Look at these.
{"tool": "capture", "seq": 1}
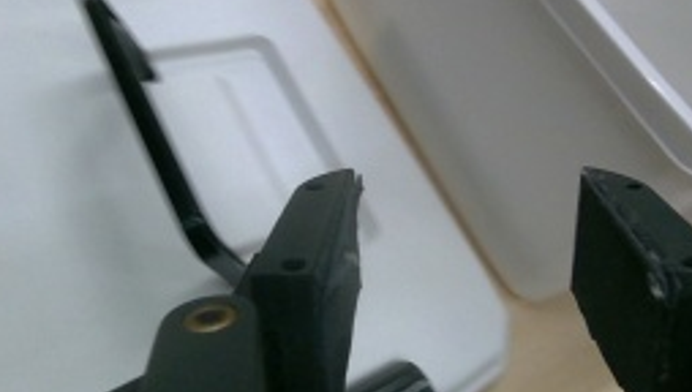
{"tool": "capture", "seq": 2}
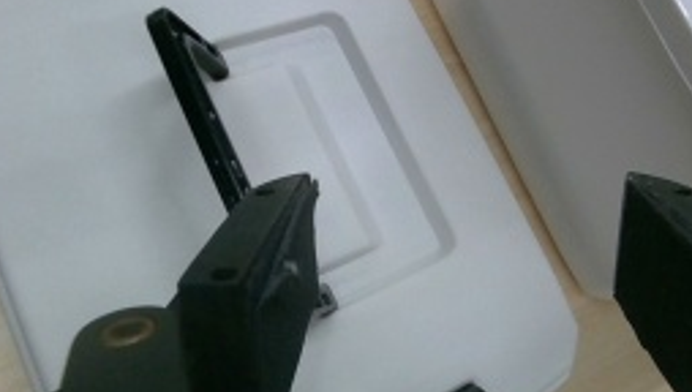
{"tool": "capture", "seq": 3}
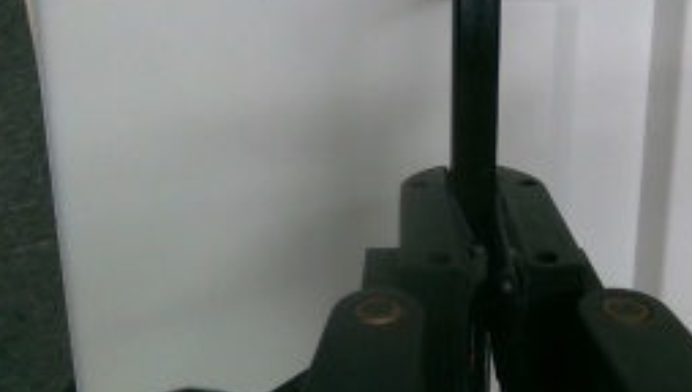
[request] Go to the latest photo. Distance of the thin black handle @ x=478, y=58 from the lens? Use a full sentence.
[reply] Judging by eye, the thin black handle @ x=478, y=58 is 91 mm from the camera.
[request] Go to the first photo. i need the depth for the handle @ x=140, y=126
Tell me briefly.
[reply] The camera is separated from the handle @ x=140, y=126 by 180 mm.
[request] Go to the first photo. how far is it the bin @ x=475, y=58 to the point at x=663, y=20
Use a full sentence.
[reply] The vector from the bin @ x=475, y=58 to the point at x=663, y=20 has a length of 165 mm.
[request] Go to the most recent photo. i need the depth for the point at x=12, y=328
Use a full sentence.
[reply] Measured from the camera, the point at x=12, y=328 is 971 mm away.
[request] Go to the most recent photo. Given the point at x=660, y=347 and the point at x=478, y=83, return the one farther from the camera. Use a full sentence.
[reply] For the point at x=660, y=347 versus the point at x=478, y=83, the deeper object is the point at x=478, y=83.
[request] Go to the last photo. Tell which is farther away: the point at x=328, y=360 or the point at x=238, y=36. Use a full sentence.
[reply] Checking the point at x=328, y=360 against the point at x=238, y=36, the farther from the camera turns out to be the point at x=238, y=36.
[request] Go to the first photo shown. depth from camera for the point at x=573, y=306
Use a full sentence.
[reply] The point at x=573, y=306 has a depth from the camera of 271 mm.
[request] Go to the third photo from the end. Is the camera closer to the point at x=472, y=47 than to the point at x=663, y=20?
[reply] Yes
